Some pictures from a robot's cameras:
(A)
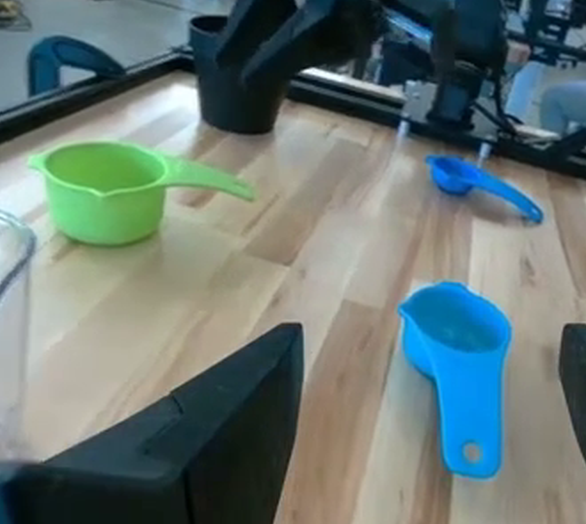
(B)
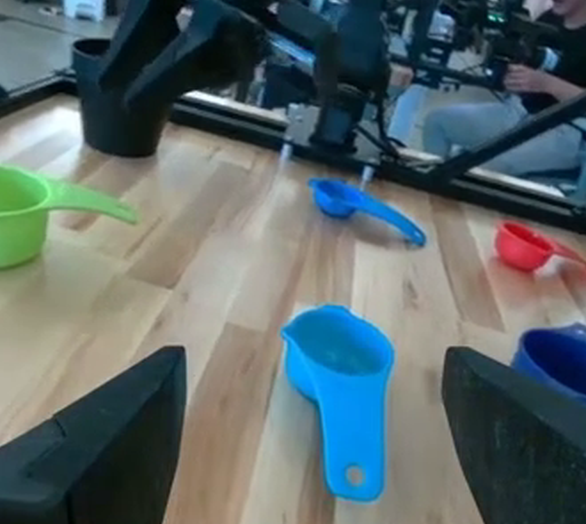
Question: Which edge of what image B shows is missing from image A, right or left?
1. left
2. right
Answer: 2

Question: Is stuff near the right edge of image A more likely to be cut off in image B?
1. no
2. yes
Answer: 1

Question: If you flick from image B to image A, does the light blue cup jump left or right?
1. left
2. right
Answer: 2

